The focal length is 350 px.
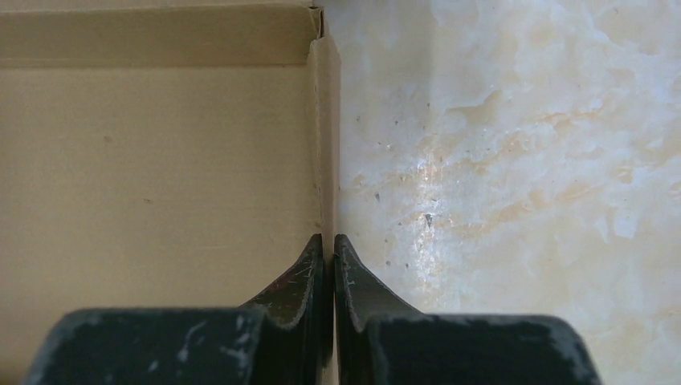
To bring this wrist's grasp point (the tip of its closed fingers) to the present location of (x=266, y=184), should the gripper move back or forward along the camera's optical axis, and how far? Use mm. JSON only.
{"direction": "forward", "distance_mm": 22}

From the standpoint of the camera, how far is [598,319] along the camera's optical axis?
0.191m

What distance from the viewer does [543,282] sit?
0.189 metres

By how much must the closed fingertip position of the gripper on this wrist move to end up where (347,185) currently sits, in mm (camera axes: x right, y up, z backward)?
(7, 25, -33)

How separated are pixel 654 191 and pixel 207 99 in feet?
0.763

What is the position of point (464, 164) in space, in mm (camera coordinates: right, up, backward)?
(64, 16, -179)

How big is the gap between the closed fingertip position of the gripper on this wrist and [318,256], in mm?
34

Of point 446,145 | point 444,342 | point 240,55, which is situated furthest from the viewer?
point 446,145

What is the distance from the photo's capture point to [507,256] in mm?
187

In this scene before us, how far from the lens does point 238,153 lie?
0.553 ft

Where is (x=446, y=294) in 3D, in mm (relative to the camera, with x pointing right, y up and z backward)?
(58, -55, -190)

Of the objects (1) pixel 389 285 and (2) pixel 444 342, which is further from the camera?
(1) pixel 389 285

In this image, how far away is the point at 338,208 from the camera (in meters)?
0.183

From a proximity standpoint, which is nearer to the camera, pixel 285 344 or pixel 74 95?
pixel 285 344

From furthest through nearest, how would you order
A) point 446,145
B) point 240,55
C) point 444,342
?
point 446,145
point 240,55
point 444,342

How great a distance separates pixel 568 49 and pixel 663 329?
16.3cm

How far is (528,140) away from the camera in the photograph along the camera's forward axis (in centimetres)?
17.7

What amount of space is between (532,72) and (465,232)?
0.286 feet

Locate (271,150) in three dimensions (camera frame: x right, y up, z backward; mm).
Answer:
(-33, 21, -168)

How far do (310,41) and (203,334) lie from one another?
0.468 ft

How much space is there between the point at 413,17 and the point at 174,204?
0.151 meters

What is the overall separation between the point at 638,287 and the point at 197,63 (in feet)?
0.845

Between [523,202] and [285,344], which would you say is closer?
[285,344]

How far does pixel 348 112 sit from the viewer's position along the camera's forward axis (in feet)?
0.578

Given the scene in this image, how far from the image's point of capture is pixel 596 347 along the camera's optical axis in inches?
7.63

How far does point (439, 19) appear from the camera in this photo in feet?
0.554

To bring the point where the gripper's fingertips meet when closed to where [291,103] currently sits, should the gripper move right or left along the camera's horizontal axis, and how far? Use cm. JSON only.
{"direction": "left", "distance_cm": 1.9}
